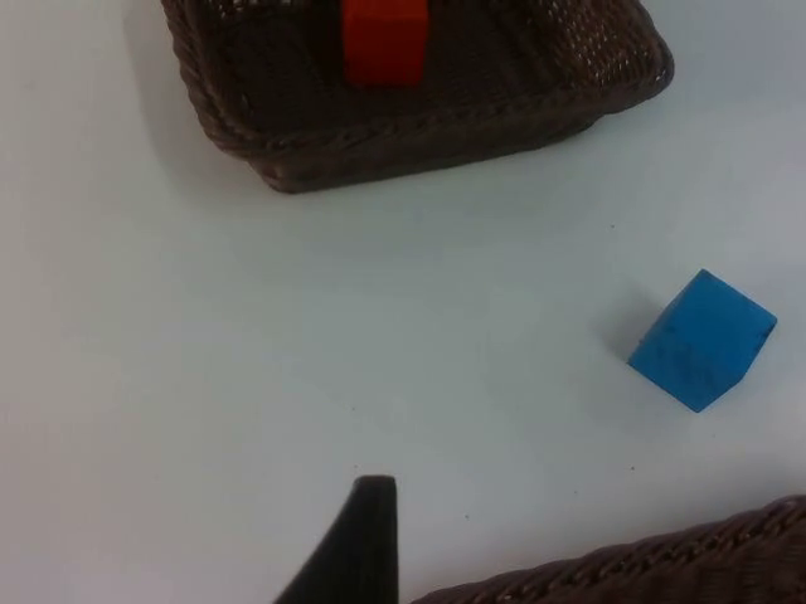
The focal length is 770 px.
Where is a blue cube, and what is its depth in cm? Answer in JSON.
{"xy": [700, 340], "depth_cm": 41.2}
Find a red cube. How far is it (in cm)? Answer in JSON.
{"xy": [384, 42], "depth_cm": 47.8}
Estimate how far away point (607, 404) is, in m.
0.440
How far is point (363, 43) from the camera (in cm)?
47.7
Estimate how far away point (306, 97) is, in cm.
50.1
